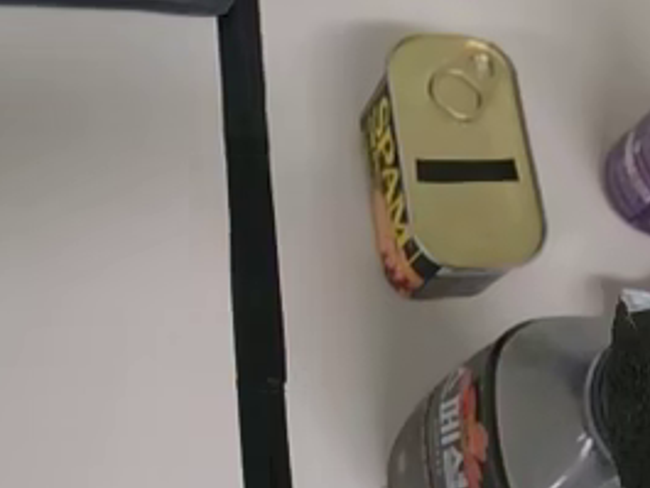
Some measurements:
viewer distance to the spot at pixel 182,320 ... 14.9 inches.
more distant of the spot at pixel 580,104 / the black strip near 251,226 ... The spot at pixel 580,104.
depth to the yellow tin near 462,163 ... 14.9 inches.
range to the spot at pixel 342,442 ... 14.8 inches.
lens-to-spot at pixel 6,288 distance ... 14.5 inches.
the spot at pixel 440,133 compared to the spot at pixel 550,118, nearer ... The spot at pixel 440,133.
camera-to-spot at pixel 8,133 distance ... 15.4 inches.
